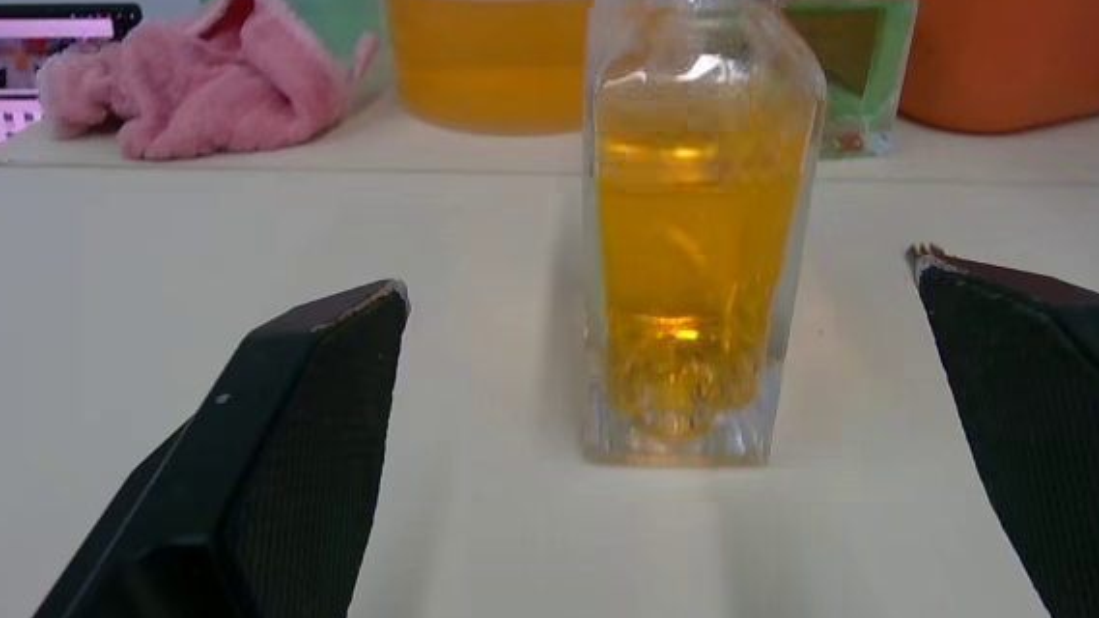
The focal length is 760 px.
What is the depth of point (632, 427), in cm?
21.0
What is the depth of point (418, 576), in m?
0.18
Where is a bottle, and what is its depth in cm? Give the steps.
Location: (698, 184)
Endpoints: (584, 147), (817, 153)
Span in pixels = sqrt((817 - 584)^2 + (153 - 147)^2) = 233 px
Actual span: about 5.6 cm
Distance from the camera = focal length * actual span / span in pixels = 760 * 5.6 / 233 = 18.3 cm
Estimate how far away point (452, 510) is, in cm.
19.6
